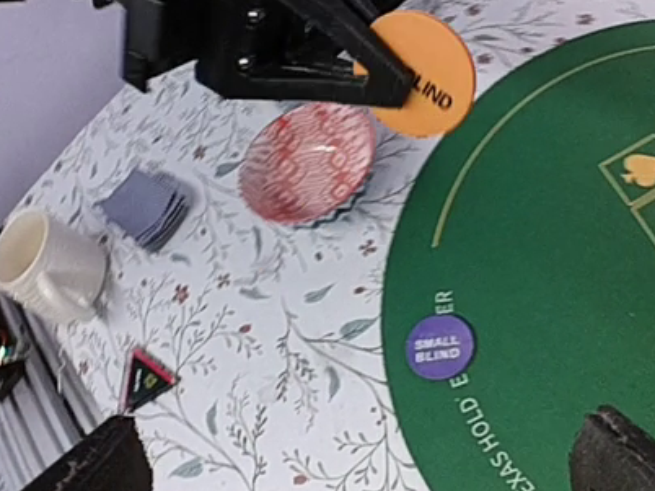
Does the ray from the fingers go within 3.9 centimetres of the orange round button?
nope
how far forward along the tool axis is the black triangular marker relative to the finger tips
A rough figure will do.
25 centimetres
Along the approach direction, how far is the orange round button past the fingertips? A rough figure will do.
13 centimetres
